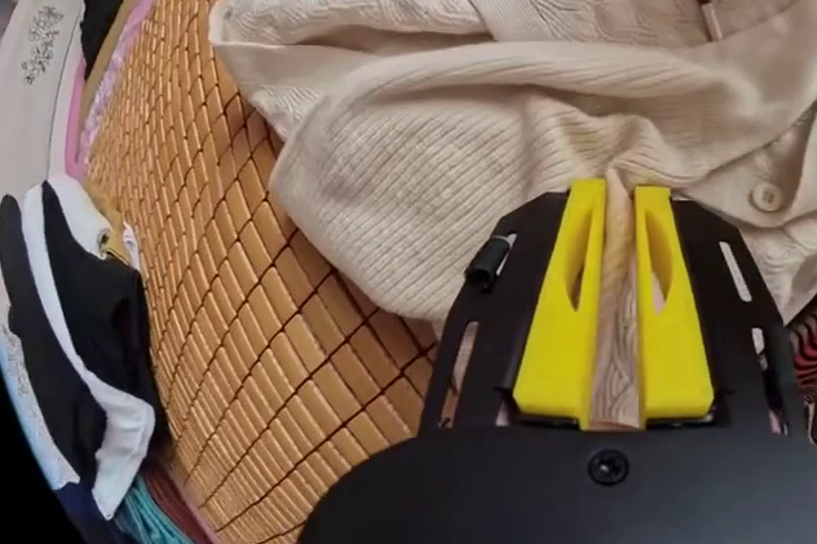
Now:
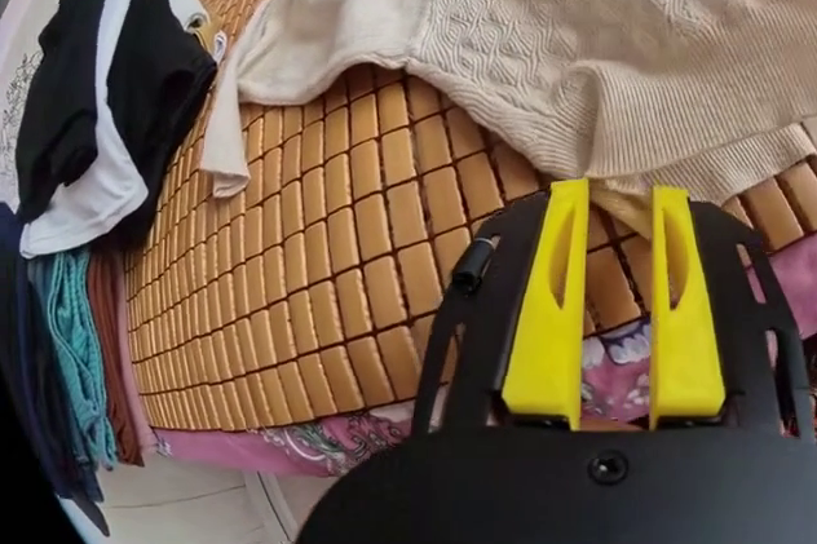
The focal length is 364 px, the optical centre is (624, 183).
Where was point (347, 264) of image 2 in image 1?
[322, 438]
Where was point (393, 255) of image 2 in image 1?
[348, 424]
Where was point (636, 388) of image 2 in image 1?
hidden
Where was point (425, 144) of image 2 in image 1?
[320, 328]
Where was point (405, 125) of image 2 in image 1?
[298, 313]
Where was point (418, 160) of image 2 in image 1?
[323, 344]
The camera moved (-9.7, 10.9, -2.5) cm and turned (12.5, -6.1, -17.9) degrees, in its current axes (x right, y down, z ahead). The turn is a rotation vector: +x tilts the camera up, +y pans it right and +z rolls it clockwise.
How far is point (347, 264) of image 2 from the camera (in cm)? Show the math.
Same point in image 1: (322, 438)
Lens distortion: too large to triangulate
Depth ≈ 20.1 cm
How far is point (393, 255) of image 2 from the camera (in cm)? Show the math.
Same point in image 1: (348, 424)
Lens distortion: too large to triangulate
Depth ≈ 20.7 cm
